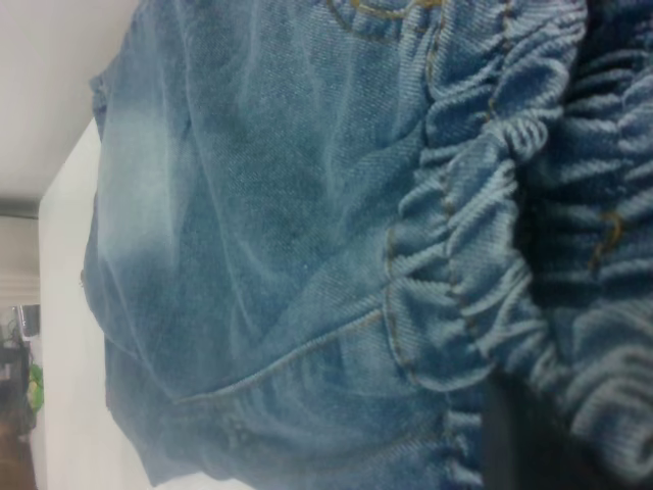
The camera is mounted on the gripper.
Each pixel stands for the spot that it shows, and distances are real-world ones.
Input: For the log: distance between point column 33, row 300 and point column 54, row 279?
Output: 10.9 in.
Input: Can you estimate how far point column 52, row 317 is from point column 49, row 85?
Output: 12.8 in.
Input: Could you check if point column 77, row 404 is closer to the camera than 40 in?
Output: Yes.
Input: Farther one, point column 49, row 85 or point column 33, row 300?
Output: Point column 33, row 300.
